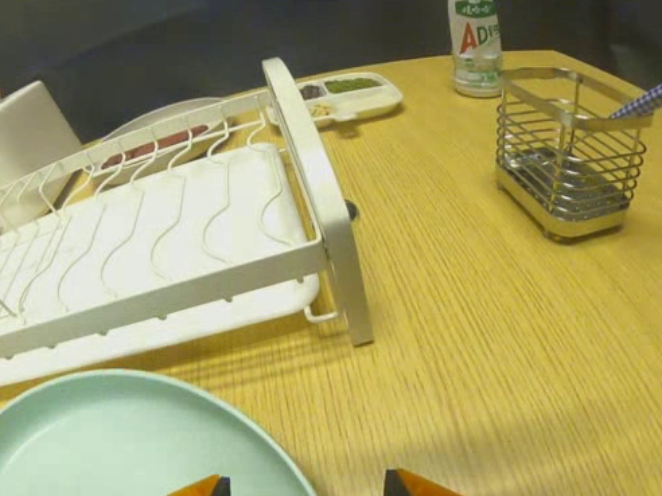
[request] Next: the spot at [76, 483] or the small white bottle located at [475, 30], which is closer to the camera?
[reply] The spot at [76, 483]
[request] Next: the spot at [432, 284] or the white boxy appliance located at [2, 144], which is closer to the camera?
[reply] The spot at [432, 284]
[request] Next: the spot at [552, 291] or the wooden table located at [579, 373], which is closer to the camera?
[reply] The wooden table located at [579, 373]
